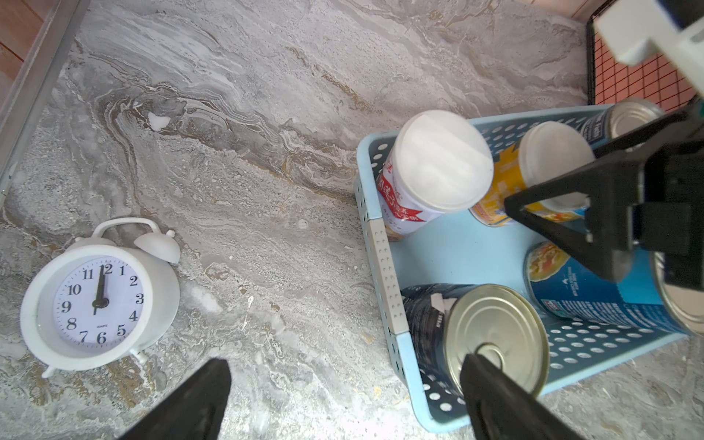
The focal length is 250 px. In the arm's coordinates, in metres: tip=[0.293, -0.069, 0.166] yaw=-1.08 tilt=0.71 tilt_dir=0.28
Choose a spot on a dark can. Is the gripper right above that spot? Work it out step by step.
Dark can: pixel (463, 318)
Going straight down, the gripper lands at: (320, 314)
Offset right in the image ≈ 0.082 m
Offset up in the image ≈ 0.007 m
Image right, in the arm's axes = (cos(yaw), sin(yaw)) = (cos(-1.08), sin(-1.08)) = (0.471, -0.882)
Image up, in the arm's axes = (-sin(yaw), cos(yaw)) = (0.882, 0.471)
Move = offset right * image right + offset up * image up = 0.082 * (0.471, -0.882) + 0.007 * (0.882, 0.471) = (0.045, -0.069) m
Target = tip + move = (0.293, -0.069) + (0.045, -0.069) = (0.338, -0.138) m
Distance to move = sqrt(0.045^2 + (-0.069)^2) = 0.082 m
Lined up (within 0.02 m)? 0.082 >= 0.02, so no
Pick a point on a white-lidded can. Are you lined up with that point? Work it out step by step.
White-lidded can: pixel (433, 179)
Going straight down, the gripper lands at: (320, 314)
Offset right in the image ≈ 0.061 m
Offset up in the image ≈ 0.086 m
Image right, in the arm's axes = (cos(yaw), sin(yaw)) = (cos(-1.08), sin(-1.08)) = (0.471, -0.882)
Image up, in the arm's axes = (-sin(yaw), cos(yaw)) = (0.882, 0.471)
Move = offset right * image right + offset up * image up = 0.061 * (0.471, -0.882) + 0.086 * (0.882, 0.471) = (0.105, -0.013) m
Target = tip + move = (0.293, -0.069) + (0.105, -0.013) = (0.398, -0.082) m
Distance to move = sqrt(0.105^2 + (-0.013)^2) = 0.106 m
Lined up (within 0.02 m)? 0.106 >= 0.02, so no
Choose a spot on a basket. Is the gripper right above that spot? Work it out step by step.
Basket: pixel (458, 251)
Going straight down, the gripper lands at: (320, 314)
Offset right in the image ≈ 0.153 m
Offset up in the image ≈ 0.060 m
Image right, in the arm's axes = (cos(yaw), sin(yaw)) = (cos(-1.08), sin(-1.08)) = (0.471, -0.882)
Image up, in the arm's axes = (-sin(yaw), cos(yaw)) = (0.882, 0.471)
Move = offset right * image right + offset up * image up = 0.153 * (0.471, -0.882) + 0.060 * (0.882, 0.471) = (0.125, -0.107) m
Target = tip + move = (0.293, -0.069) + (0.125, -0.107) = (0.418, -0.176) m
Distance to move = sqrt(0.125^2 + (-0.107)^2) = 0.165 m
Lined up (within 0.02 m)? 0.165 >= 0.02, so no
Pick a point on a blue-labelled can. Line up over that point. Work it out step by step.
Blue-labelled can: pixel (614, 307)
Going straight down, the gripper lands at: (320, 314)
Offset right in the image ≈ 0.240 m
Offset up in the image ≈ 0.008 m
Image right, in the arm's axes = (cos(yaw), sin(yaw)) = (cos(-1.08), sin(-1.08)) = (0.471, -0.882)
Image up, in the arm's axes = (-sin(yaw), cos(yaw)) = (0.882, 0.471)
Move = offset right * image right + offset up * image up = 0.240 * (0.471, -0.882) + 0.008 * (0.882, 0.471) = (0.120, -0.208) m
Target = tip + move = (0.293, -0.069) + (0.120, -0.208) = (0.413, -0.277) m
Distance to move = sqrt(0.120^2 + (-0.208)^2) = 0.240 m
Lined up before moving (within 0.02 m)? 0.240 >= 0.02, so no
